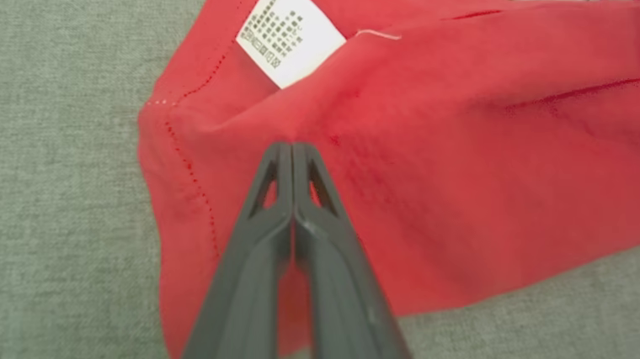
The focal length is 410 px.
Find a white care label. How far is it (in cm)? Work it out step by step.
Pixel: (289, 32)
Endpoints: (255, 63), (314, 4)
Size in pixels = √((314 − 255)² + (63 − 4)²) = 83 px
True size ≈ 2.7 cm
Depth = focal length × true size ÷ size in pixels = 410 × 2.7 ÷ 83 = 13.3 cm
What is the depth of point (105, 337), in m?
0.104
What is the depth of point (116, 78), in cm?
14.2
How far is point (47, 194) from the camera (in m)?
0.118
